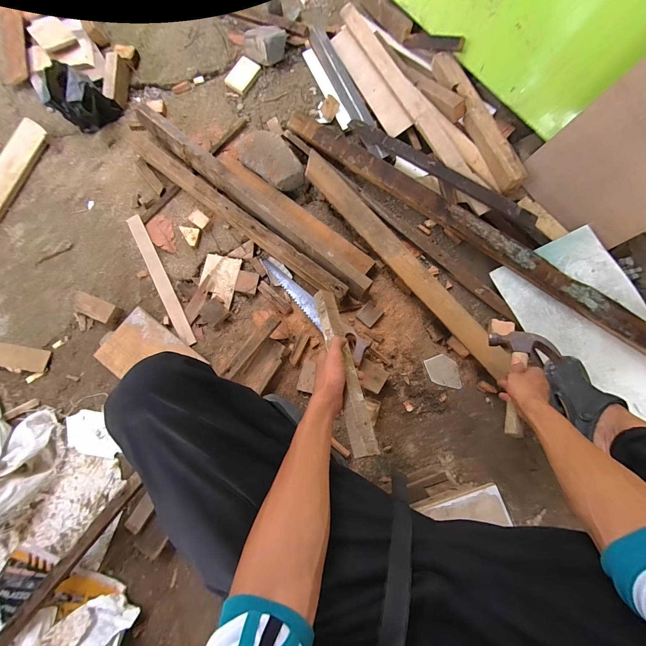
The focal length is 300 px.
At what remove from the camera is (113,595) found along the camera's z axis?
67.8 centimetres

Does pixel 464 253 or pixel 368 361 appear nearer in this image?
pixel 368 361

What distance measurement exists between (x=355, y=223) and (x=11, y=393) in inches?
39.77

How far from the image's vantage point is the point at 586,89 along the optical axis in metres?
0.760

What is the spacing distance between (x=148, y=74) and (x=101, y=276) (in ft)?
2.541

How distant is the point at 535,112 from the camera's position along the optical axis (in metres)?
0.858

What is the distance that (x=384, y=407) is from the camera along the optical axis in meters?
0.789

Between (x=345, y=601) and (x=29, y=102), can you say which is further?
(x=29, y=102)

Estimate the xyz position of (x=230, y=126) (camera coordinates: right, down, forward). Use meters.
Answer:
(-0.302, -0.647, 0.997)

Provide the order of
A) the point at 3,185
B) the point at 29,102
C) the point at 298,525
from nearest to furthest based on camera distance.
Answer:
the point at 298,525, the point at 3,185, the point at 29,102

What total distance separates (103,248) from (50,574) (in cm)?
80.5

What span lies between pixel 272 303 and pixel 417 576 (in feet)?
2.145

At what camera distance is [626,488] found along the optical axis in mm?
334

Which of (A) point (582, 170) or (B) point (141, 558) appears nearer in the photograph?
(B) point (141, 558)

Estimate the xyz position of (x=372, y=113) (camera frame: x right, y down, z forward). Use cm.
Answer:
(15.6, -66.2, 95.8)

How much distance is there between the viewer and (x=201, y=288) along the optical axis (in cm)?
85.6

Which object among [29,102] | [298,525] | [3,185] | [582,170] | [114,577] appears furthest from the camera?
[29,102]

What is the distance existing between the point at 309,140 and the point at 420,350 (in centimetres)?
70.8

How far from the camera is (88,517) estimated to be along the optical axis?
724mm

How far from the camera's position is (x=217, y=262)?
2.872ft

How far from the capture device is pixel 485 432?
0.759 meters

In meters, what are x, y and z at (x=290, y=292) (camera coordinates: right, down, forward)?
(-0.091, -0.087, 0.853)

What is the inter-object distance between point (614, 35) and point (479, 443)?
1.004 meters
